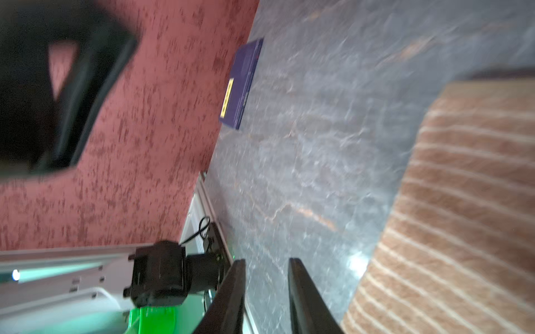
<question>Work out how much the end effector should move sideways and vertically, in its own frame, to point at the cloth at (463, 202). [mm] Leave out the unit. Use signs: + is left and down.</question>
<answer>-115, -20</answer>
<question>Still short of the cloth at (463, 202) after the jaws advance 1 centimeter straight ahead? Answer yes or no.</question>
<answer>Yes</answer>
